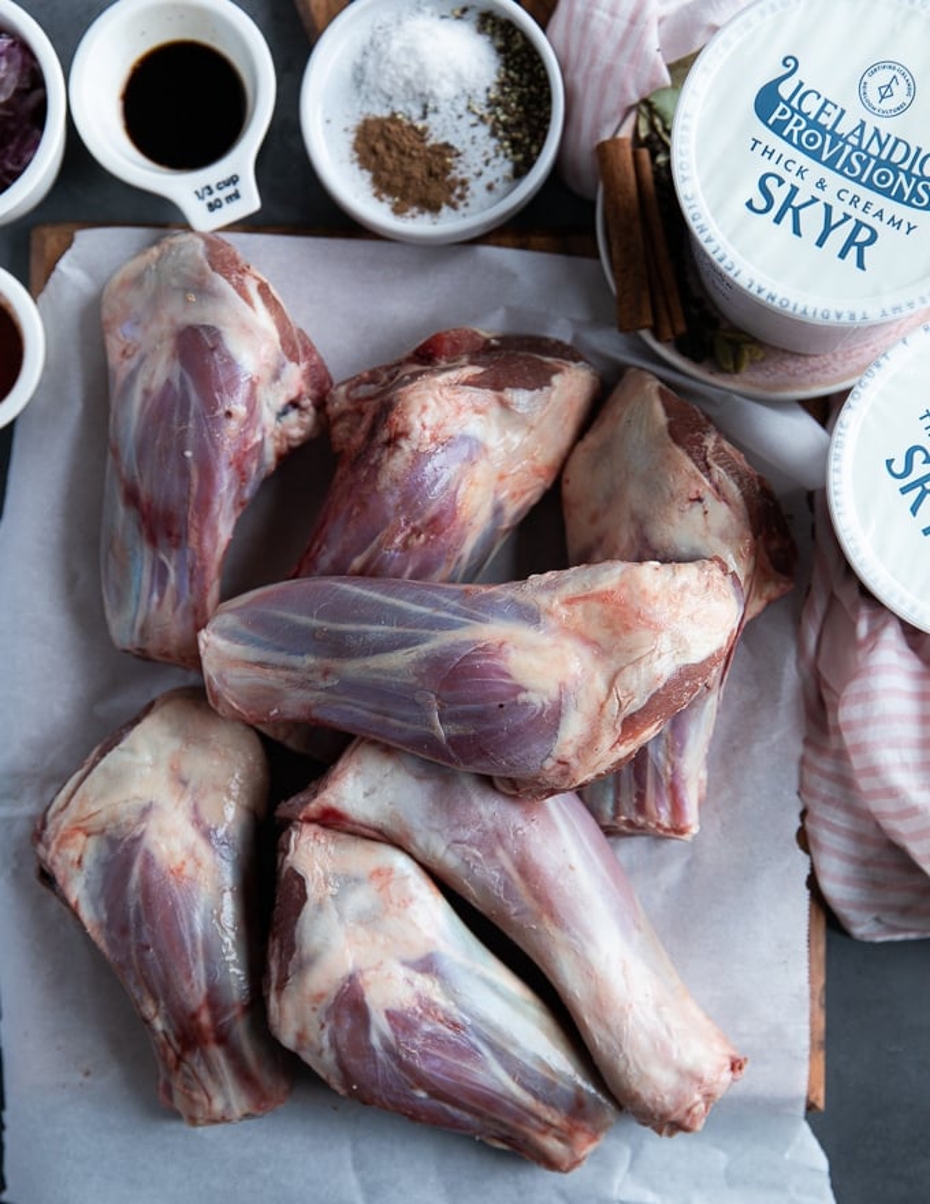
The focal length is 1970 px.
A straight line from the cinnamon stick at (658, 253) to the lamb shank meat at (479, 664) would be 16.8 centimetres long.
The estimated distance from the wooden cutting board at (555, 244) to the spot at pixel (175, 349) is 15.0 centimetres.
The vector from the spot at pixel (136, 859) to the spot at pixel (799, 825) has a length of 23.8 centimetres.
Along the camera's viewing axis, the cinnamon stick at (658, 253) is 70.2 centimetres out.
